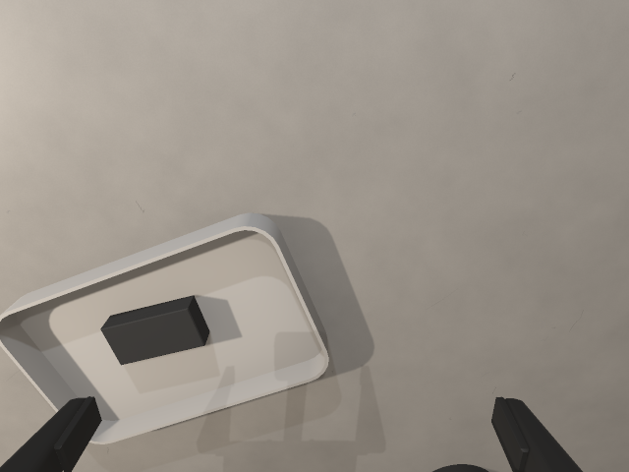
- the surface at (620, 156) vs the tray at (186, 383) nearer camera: the surface at (620, 156)
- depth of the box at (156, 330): 0.33 m
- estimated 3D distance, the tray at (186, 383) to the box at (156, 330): 0.08 m
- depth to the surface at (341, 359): 0.38 m
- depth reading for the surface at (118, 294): 0.34 m
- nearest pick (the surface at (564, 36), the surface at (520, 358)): the surface at (564, 36)
